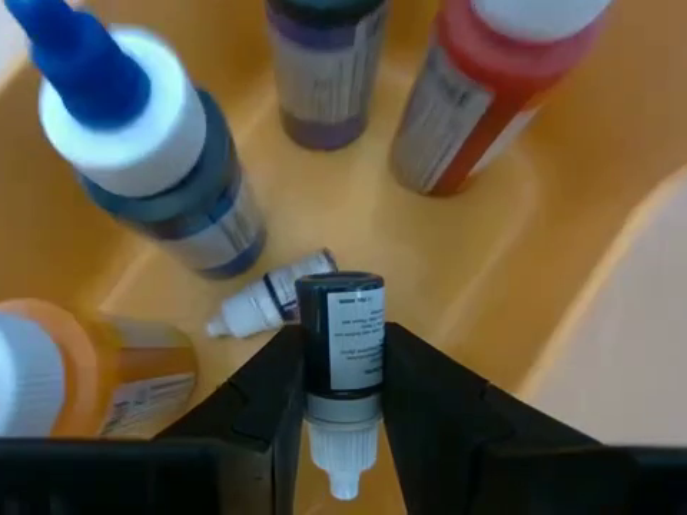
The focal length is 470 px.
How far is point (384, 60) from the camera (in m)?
0.181
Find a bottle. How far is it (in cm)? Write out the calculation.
Pixel: (138, 128)
Edges: (78, 170), (192, 87)
Apparent span = sqrt((192 - 78)^2 + (170 - 87)^2) = 141 px
Actual span: about 2.5 cm
Distance from the camera = focal length * actual span / apparent span = 470 * 2.5 / 141 = 8.3 cm
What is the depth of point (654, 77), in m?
0.121
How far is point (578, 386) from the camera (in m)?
0.158
